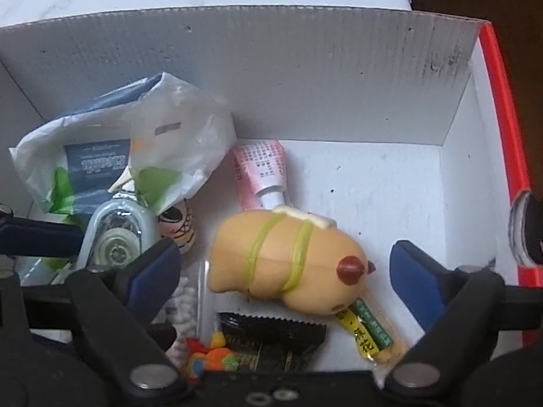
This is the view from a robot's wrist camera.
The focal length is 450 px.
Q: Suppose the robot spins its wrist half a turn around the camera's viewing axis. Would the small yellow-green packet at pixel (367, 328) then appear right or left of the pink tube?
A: left
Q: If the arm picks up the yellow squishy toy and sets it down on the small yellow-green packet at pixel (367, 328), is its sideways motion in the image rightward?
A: yes
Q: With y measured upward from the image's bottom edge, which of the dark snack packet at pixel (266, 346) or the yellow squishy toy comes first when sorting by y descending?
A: the yellow squishy toy
